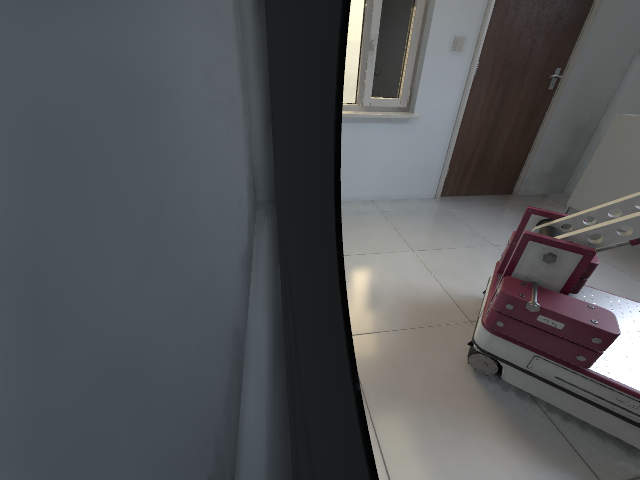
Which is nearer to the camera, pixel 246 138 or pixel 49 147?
pixel 49 147

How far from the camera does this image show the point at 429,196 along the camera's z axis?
2573mm

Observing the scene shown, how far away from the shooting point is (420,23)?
74.79 inches

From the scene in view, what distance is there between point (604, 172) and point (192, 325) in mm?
2929

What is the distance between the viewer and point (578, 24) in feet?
6.597

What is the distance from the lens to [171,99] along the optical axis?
1.426 feet

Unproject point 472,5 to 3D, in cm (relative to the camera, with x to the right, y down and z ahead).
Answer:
(103.8, -159.7, 184.2)

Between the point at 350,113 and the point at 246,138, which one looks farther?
the point at 350,113

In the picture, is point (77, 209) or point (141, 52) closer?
point (77, 209)

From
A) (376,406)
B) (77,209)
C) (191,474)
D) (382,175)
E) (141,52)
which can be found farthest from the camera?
(382,175)

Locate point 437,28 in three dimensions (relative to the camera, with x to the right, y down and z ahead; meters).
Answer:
(0.816, -1.469, 1.878)

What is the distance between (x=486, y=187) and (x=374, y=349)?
226.1 centimetres

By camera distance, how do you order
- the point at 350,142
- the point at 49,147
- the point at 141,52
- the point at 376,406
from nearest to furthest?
the point at 49,147
the point at 141,52
the point at 376,406
the point at 350,142

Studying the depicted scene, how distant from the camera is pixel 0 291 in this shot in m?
0.152

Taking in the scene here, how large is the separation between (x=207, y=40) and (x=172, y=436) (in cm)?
88.5

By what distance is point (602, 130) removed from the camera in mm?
2446

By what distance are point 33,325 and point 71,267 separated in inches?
1.90

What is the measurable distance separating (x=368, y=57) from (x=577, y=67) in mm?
1731

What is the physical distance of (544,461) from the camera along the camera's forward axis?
0.813m

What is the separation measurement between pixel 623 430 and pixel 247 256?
4.875 feet

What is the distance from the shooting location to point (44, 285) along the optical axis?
0.593 feet

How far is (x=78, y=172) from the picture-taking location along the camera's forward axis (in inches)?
8.59

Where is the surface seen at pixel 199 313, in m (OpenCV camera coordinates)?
(-0.231, 0.141, 0.519)
